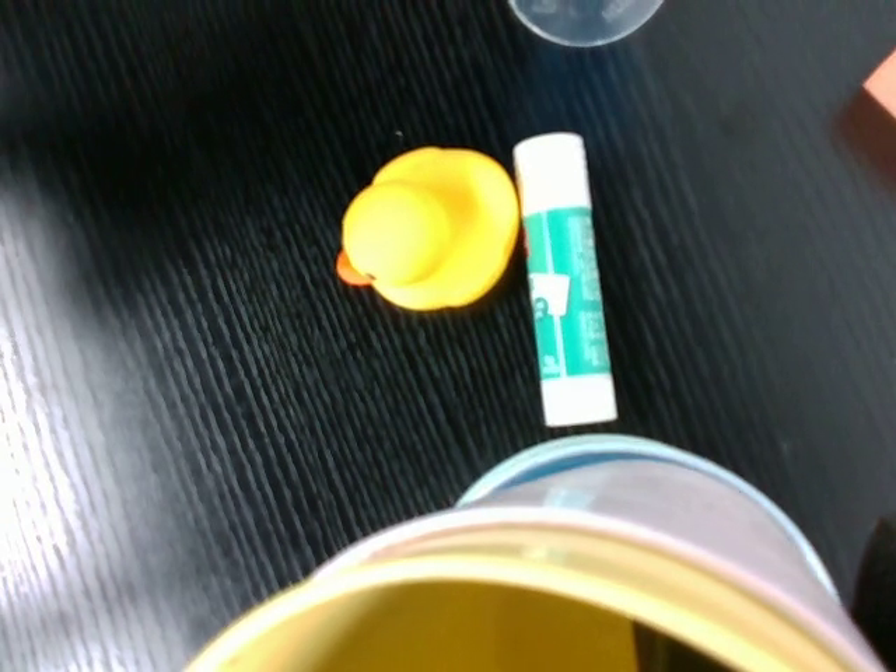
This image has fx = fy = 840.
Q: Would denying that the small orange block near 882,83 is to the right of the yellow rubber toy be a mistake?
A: yes
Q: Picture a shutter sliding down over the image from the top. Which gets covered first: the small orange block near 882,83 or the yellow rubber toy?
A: the small orange block
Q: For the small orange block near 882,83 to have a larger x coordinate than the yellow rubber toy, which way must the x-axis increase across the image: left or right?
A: right
